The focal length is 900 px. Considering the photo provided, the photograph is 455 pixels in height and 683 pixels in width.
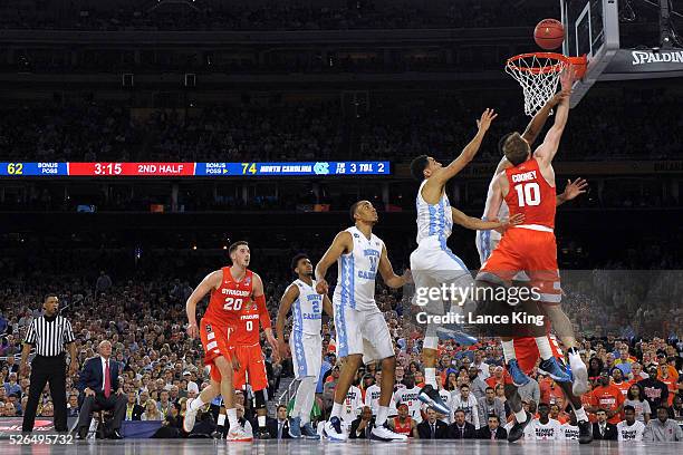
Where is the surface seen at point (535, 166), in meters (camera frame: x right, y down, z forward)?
(1.75, -0.55, 8.16)

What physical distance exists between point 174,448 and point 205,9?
31754 mm

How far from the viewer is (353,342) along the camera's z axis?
29.8 feet

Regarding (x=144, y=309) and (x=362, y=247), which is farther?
(x=144, y=309)

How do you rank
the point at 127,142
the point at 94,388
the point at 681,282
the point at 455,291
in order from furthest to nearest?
the point at 127,142
the point at 681,282
the point at 94,388
the point at 455,291

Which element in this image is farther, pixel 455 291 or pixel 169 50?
pixel 169 50

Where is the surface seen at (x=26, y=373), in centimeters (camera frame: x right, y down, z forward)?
(-568, 262, 1628)

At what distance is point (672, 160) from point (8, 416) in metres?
23.5

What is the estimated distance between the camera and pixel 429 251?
352 inches

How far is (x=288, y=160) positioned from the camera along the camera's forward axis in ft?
103

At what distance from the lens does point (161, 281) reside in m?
30.2

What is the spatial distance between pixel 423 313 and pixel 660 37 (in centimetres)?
597

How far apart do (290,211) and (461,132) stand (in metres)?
7.10

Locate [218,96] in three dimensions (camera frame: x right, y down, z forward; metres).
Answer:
(-5.22, -5.55, 38.22)

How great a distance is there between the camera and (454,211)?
912cm

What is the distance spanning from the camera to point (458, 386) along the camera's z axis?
13.3 m

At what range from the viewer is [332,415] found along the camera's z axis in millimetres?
9203

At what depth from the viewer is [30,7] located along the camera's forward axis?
38.8m

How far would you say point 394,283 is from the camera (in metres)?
9.27

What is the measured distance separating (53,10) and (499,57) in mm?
19117

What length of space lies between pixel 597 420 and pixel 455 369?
3.12 m

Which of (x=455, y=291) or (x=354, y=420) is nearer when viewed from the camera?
(x=455, y=291)

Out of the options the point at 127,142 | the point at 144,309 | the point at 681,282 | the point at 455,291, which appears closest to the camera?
the point at 455,291
